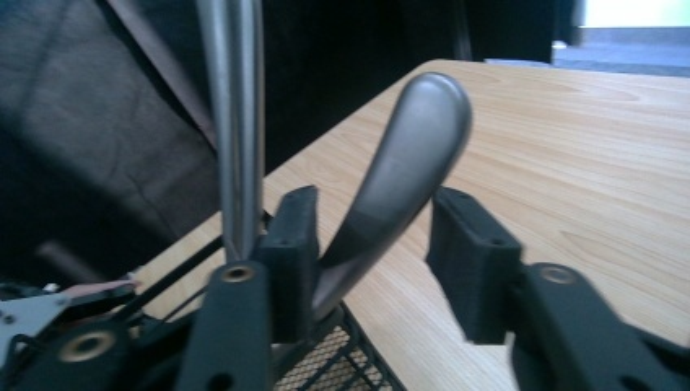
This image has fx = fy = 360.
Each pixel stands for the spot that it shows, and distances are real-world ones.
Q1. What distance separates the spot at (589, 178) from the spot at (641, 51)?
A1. ~161.6 centimetres

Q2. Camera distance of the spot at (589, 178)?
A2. ~27.3 centimetres

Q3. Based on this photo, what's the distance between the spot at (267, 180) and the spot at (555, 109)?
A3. ~33.8 centimetres

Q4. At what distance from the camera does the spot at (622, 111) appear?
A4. ~31.3 centimetres

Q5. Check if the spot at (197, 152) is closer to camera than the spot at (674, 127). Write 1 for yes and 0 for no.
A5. 0

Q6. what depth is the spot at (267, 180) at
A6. ~46.6 centimetres

